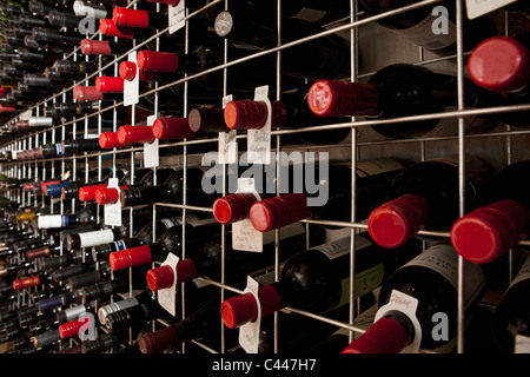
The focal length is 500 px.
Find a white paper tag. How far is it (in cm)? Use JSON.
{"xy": [251, 326], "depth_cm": 54.8}
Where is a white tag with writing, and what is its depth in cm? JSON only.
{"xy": [263, 133], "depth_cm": 54.4}
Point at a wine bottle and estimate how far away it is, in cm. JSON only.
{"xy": [319, 279], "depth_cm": 55.2}
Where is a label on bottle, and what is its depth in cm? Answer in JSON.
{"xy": [450, 270], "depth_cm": 47.6}
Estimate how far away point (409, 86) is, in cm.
52.6
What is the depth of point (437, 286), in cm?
47.3
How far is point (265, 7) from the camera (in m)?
0.603
